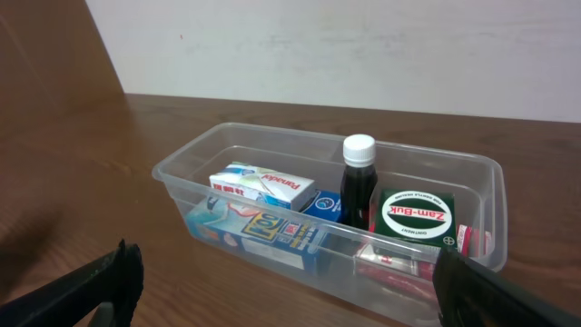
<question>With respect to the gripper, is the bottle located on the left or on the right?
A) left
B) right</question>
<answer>B) right</answer>
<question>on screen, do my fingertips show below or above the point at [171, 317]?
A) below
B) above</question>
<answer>B) above</answer>
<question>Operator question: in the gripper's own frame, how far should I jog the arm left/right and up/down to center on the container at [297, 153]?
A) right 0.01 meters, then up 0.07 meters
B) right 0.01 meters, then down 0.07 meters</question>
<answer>B) right 0.01 meters, then down 0.07 meters</answer>
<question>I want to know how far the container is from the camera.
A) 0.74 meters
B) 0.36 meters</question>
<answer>B) 0.36 meters</answer>
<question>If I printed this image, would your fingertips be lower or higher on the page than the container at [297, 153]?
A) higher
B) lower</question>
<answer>B) lower</answer>
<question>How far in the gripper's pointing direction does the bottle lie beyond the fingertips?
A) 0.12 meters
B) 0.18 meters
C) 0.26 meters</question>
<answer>B) 0.18 meters</answer>
